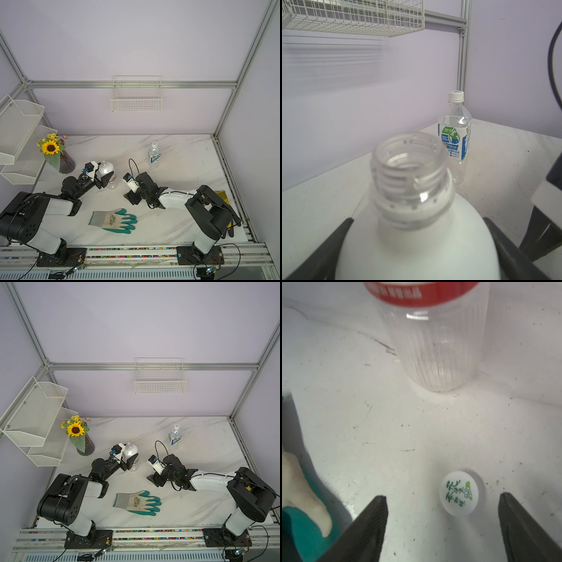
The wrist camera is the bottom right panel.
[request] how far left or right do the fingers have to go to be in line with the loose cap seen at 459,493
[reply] 0.5 inches to the right.
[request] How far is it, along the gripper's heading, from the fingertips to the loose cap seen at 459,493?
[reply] 1.1 inches.
